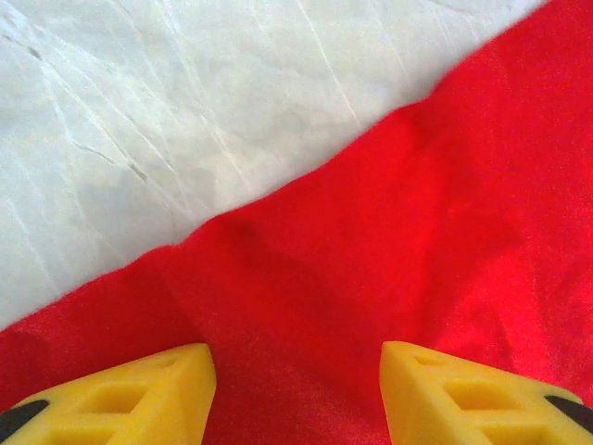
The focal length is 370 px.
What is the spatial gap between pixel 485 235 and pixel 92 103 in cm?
12.4

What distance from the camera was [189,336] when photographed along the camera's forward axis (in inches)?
3.42

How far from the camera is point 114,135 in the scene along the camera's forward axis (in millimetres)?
85

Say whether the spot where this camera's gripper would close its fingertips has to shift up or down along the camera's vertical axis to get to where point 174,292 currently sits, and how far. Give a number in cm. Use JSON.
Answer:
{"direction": "up", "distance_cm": 1.9}

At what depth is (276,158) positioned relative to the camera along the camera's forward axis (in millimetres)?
99

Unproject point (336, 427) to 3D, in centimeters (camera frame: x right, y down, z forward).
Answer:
(1.4, 6.1, 10.7)

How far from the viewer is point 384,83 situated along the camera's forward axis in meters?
0.11

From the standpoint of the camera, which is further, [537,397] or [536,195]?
[536,195]

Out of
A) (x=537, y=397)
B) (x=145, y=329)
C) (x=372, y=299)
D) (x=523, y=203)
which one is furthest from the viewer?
(x=523, y=203)

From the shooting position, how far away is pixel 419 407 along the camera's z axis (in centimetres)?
6.7

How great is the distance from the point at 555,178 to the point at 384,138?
0.239 feet

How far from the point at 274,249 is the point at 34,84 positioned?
0.217ft

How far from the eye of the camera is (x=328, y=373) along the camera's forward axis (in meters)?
0.10

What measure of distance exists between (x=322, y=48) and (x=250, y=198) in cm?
4.8

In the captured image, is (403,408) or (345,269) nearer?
(403,408)

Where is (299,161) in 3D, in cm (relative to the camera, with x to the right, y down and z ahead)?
(0.2, -1.7, 10.1)

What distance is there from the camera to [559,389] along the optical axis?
0.214 feet

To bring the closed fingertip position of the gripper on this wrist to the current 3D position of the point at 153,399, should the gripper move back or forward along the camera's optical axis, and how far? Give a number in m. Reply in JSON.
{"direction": "back", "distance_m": 0.029}

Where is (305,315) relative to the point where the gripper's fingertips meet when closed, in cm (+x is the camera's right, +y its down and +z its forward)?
(0.3, -1.0, 0.7)

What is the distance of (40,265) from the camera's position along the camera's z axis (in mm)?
80

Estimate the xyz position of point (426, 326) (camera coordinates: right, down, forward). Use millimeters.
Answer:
(44, 34, 119)

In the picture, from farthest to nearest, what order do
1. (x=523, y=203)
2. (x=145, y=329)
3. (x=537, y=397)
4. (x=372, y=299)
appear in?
(x=523, y=203) → (x=372, y=299) → (x=145, y=329) → (x=537, y=397)

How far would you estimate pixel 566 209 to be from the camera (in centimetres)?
13.4

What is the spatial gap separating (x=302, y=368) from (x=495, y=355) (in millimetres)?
75

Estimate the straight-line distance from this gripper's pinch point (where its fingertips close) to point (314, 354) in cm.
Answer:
1.1

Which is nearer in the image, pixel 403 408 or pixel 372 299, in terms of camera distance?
pixel 403 408
